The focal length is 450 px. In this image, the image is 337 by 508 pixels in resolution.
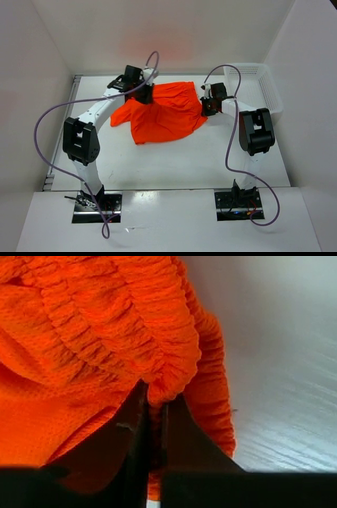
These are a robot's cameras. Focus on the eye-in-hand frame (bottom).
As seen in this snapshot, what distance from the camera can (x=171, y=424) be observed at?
0.105 m

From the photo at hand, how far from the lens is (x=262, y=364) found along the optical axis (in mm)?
162

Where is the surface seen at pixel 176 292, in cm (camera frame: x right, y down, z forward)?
(0.2, -2.6, 12.6)

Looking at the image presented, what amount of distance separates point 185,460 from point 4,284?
0.302 ft

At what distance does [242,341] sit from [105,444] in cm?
8.2

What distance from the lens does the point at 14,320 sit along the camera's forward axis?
0.143 meters

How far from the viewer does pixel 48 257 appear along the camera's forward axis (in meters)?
0.131

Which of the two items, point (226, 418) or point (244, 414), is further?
point (244, 414)

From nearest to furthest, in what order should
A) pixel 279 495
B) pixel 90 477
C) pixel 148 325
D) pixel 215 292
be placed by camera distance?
1. pixel 279 495
2. pixel 90 477
3. pixel 148 325
4. pixel 215 292

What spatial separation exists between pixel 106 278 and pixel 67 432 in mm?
61

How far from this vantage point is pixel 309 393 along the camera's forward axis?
16.2 centimetres

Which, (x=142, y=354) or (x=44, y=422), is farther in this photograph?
(x=44, y=422)

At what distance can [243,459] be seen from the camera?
177 mm

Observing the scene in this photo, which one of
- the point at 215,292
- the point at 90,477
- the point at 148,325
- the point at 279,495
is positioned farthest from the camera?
the point at 215,292

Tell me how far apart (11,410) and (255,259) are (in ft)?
0.338

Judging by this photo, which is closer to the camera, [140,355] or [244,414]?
[140,355]

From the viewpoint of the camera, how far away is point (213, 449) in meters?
0.091

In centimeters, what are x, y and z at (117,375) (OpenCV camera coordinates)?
(-1.7, -0.2, 14.8)

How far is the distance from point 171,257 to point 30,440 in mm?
84

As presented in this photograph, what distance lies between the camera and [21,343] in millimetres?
148

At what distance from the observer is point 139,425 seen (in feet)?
0.345

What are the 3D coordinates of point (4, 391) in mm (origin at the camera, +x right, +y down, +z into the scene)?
(-58, 3, 160)
